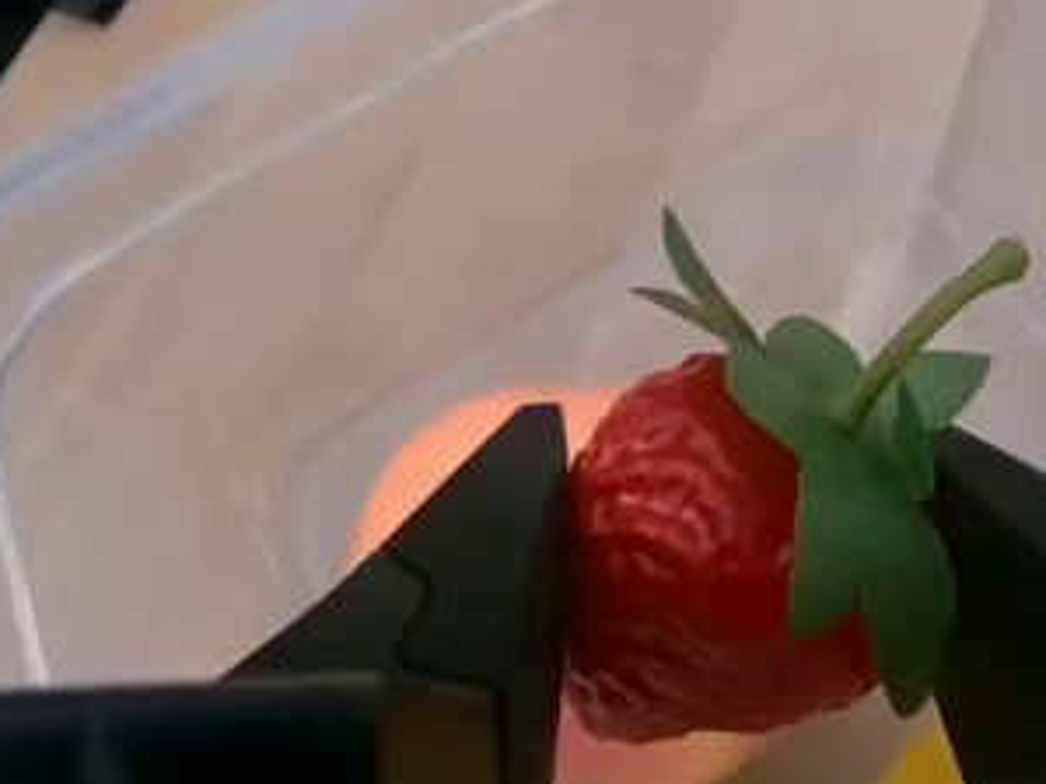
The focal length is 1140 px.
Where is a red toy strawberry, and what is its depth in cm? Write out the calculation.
Position in the image: (760, 572)
Opposite edges: (592, 441), (920, 512)
Span in the image = √((920 − 592)² + (512 − 441)²) = 336 px
Physical span ≈ 2.8 cm
Depth = focal length × physical span / span in the image = 1140 × 2.8 / 336 = 9.5 cm
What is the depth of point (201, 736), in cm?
3.5
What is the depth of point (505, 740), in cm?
6.1
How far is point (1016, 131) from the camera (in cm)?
19.3
